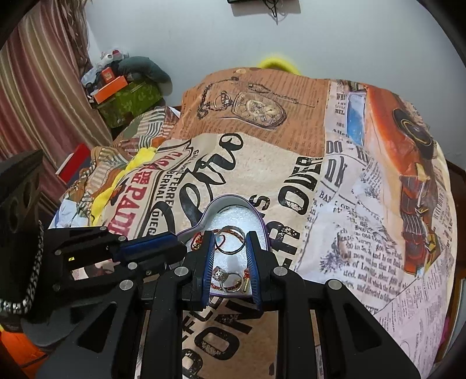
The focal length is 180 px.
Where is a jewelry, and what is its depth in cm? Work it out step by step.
Location: (227, 229)
Opposite edges: (230, 225), (230, 254)
Span in the image = 254 - 225 = 29 px
True span ~ 2.9 cm
Distance = focal length * true span / span in the image = 180 * 2.9 / 29 = 18.0 cm
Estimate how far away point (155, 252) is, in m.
0.123
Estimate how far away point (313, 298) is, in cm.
6.2
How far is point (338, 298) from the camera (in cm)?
5.4
